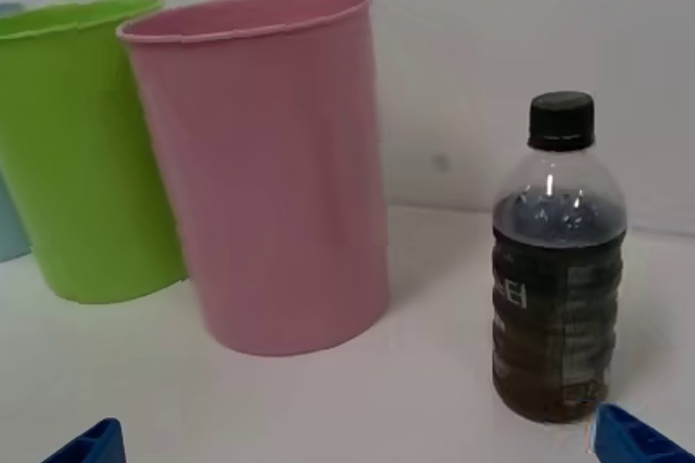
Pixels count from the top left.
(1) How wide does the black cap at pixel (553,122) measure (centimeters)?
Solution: 2.9cm
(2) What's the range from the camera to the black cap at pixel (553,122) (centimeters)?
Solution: 29.9cm
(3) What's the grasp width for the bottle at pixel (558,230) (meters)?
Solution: 0.064m
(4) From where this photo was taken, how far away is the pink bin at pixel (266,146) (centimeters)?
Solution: 37.8cm
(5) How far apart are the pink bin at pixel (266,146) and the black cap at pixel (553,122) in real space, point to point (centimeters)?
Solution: 16.6cm
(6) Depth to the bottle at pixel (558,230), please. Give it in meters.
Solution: 0.312m
